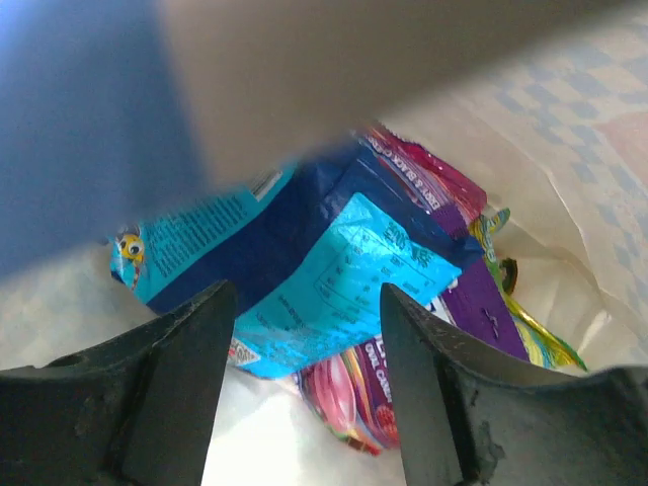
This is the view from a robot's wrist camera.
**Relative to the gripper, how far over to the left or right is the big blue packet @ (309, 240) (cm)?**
Left: 0.8 cm.

